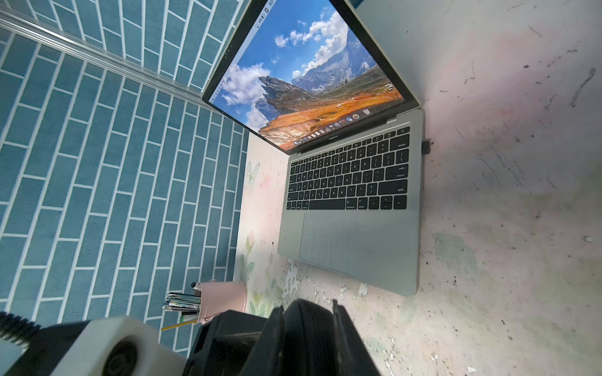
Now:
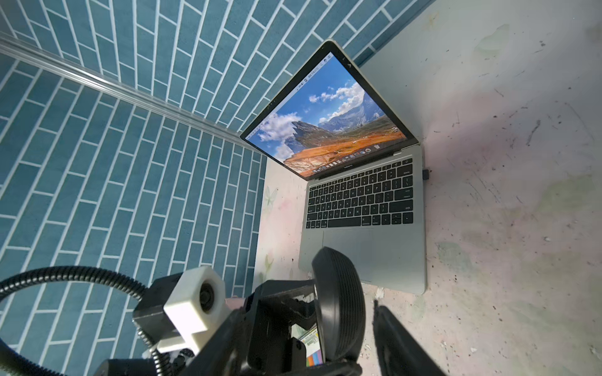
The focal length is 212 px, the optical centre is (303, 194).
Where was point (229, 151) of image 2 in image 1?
[206, 120]
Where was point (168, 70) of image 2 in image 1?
[117, 14]
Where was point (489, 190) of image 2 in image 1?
[509, 170]
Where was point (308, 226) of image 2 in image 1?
[289, 206]
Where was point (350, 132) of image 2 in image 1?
[332, 91]
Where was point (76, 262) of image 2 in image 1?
[25, 247]
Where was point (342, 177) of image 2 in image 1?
[327, 150]
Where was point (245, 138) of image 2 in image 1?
[209, 101]
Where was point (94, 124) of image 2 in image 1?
[33, 84]
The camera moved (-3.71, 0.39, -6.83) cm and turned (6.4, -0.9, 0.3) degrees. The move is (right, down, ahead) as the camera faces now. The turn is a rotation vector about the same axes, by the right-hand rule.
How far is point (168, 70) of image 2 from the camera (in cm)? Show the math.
Same point in image 1: (117, 14)
Lens distortion: small, but non-square pixels can throw off triangulation
Depth by eye: about 59.7 cm
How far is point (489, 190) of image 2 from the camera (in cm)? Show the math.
Same point in image 1: (509, 170)
Lens distortion: small
With the camera's turn undone = (509, 170) rotated by (-6.4, 0.9, -0.3) degrees = (514, 193)
Disparity in x = 514 - 489 = 25 px
Pixels from centre = 514 - 303 = 211 px
Depth = (focal length * move right - pixels from centre * move ahead) / disparity = (212 * (-3.71) - 211 * (-6.83)) / 25 = (-786.52 - (-1441.13)) / 25 = 654.61 / 25 = 26.2 cm
